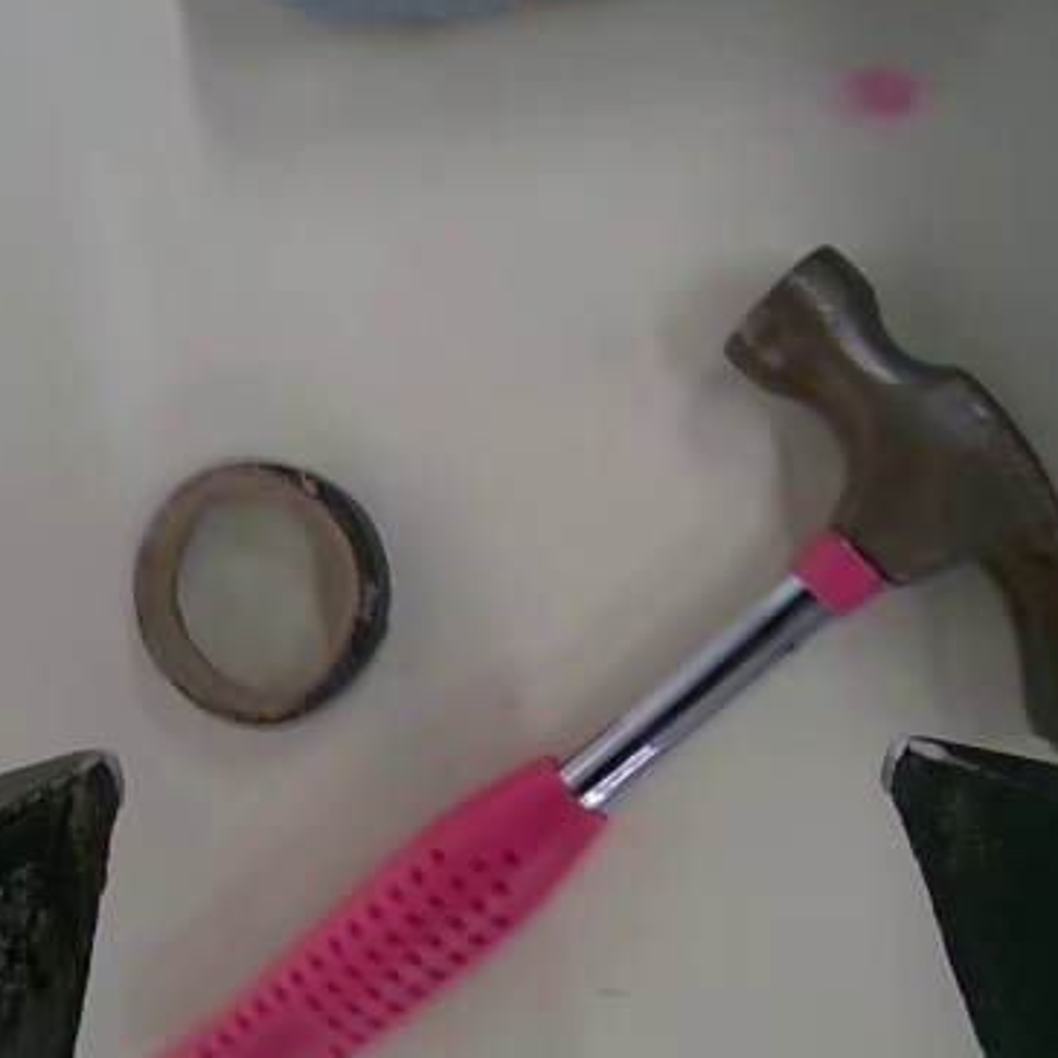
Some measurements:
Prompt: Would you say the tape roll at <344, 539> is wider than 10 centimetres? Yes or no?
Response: No.

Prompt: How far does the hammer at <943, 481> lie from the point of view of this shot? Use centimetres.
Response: 14.9 centimetres.

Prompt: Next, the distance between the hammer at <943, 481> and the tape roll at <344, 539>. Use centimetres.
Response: 8.4 centimetres.

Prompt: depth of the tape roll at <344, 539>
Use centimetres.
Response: 17.7 centimetres.

